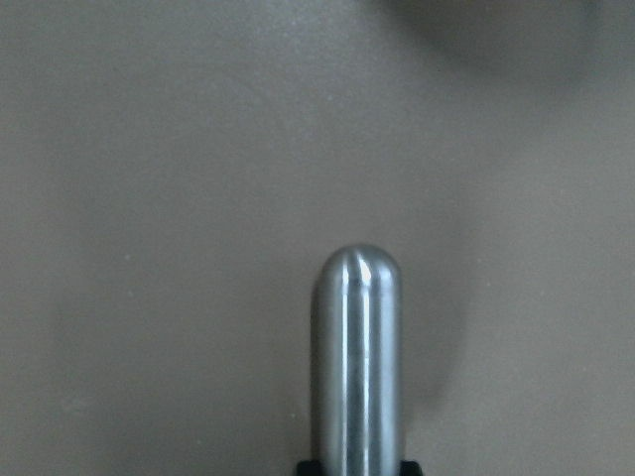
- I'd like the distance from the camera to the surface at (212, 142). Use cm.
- 14.1 cm.
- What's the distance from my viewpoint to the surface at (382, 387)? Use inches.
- 5.5 in.
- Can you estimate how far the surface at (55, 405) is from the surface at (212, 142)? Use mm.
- 97 mm.
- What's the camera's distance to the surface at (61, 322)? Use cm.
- 14.2 cm.
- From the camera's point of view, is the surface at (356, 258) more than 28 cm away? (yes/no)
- No.
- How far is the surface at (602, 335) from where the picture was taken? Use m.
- 0.162 m.
